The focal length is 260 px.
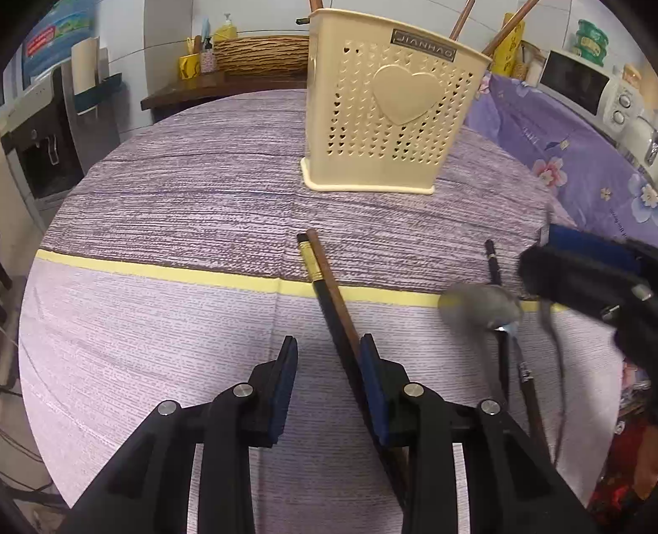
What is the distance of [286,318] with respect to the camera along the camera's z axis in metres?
0.14

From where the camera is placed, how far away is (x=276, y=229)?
0.19 meters

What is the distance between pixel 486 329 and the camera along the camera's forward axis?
0.15m

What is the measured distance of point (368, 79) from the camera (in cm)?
14.6

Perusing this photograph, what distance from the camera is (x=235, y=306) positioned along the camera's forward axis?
14.3 cm

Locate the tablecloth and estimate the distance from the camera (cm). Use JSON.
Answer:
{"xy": [181, 196], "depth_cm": 20.1}

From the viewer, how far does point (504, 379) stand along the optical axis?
0.415 ft

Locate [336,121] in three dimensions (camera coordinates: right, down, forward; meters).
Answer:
(0.005, -0.111, 0.174)

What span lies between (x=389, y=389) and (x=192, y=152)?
312 millimetres

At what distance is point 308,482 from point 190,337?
99mm

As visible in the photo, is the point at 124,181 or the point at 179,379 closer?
the point at 179,379

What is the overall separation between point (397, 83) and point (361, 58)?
0.109 ft

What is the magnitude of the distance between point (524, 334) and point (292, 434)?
0.18 meters

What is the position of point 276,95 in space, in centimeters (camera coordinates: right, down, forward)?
(-10.6, -35.4, 43.5)

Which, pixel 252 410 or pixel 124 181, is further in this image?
pixel 124 181

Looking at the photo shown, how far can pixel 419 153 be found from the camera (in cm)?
20.6

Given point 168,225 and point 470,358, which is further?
point 168,225

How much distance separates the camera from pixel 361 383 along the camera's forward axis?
12.1cm
